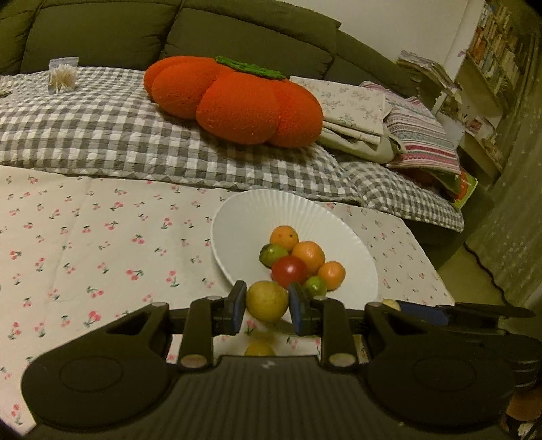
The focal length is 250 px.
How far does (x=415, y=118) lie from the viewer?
0.643 metres

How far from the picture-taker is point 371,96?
2.071 feet

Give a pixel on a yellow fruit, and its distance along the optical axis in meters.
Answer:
(267, 300), 0.143 meters

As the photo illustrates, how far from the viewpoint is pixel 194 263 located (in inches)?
10.33

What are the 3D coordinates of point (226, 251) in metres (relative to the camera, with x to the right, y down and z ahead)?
(-0.042, 0.024, 0.251)

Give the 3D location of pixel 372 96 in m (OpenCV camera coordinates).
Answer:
(0.311, -0.390, 0.630)

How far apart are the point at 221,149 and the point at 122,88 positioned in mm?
308

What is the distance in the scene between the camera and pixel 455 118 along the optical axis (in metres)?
1.299

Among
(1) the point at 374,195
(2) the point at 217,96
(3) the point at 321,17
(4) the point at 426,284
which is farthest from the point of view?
(3) the point at 321,17

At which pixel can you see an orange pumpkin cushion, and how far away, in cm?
[237,102], 33.1 cm

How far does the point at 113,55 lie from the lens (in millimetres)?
541

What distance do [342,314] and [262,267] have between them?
198 mm

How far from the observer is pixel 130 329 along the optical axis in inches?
3.04

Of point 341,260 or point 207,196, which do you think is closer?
point 341,260

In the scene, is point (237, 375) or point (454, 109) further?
point (454, 109)

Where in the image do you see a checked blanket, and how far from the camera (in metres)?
(102, 129), 0.293 metres

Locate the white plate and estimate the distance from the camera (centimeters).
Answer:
(237, 220), 29.8 centimeters

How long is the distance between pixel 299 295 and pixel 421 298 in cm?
34.4

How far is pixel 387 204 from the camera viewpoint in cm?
51.9

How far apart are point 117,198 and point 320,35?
88.6 centimetres

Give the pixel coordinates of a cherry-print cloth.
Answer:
[85, 244]

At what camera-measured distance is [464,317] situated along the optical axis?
0.154 m
